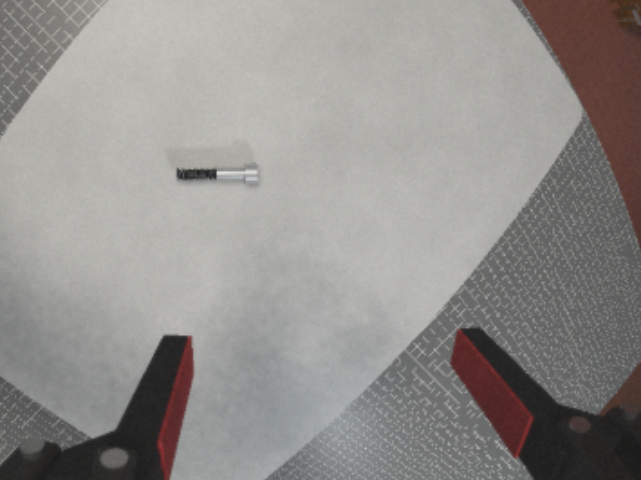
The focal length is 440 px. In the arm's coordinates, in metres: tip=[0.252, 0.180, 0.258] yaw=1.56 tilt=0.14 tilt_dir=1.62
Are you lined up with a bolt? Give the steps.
Bolt: pixel (222, 174)
Spot straight below the gripper: (240, 196)
Error right in the picture ≈ -0.014 m
Error up in the picture ≈ 0.019 m
Picture right, in the arm's axes = (cos(yaw), sin(yaw)) = (cos(1.56), sin(1.56)) = (0.011, 1.000)
Picture up, in the arm's axes = (-sin(yaw), cos(yaw)) = (-1.000, 0.011)
Move = error right × picture right + error up × picture up = -0.014 × (0.011, 1.000) + 0.019 × (-1.000, 0.011) = (-0.019, -0.014) m
Goal = tip + move = (0.252, 0.180) + (-0.019, -0.014) = (0.233, 0.166) m
Distance to move = √((-0.019)² + (-0.014)²) = 0.024 m
Lined up (within 0.02 m)? 0.024 ≥ 0.02, so no
